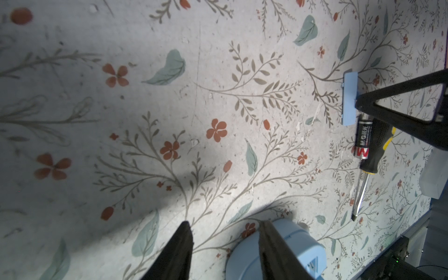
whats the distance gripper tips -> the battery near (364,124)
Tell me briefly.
Distance is 8.4 inches.
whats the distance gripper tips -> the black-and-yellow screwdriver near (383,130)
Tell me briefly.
Distance is 9.3 inches.
